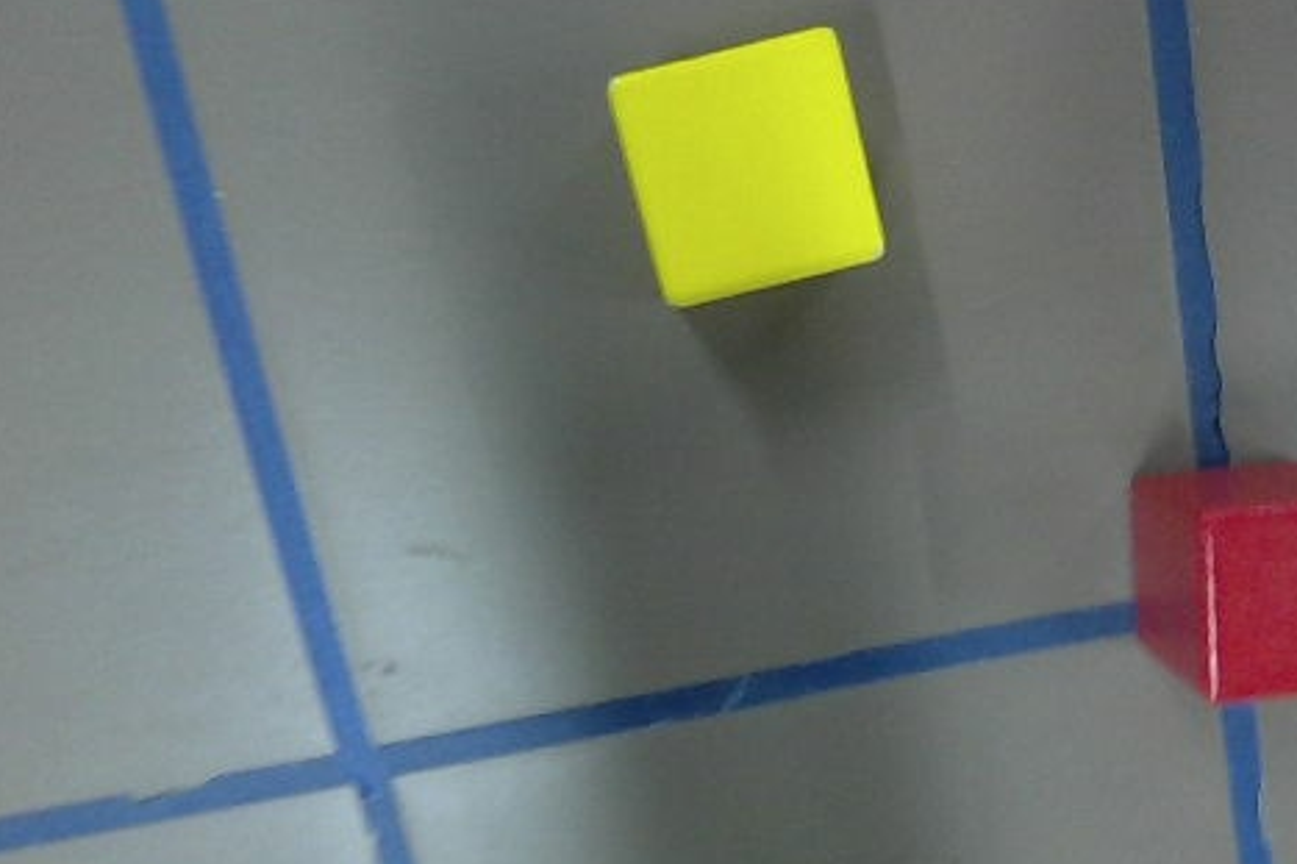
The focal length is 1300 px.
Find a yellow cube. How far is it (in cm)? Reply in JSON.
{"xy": [742, 140], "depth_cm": 27.0}
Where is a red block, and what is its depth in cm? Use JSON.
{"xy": [1267, 565], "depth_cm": 29.5}
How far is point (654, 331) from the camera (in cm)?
32.0
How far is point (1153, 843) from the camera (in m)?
0.368
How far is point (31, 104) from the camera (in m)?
0.297
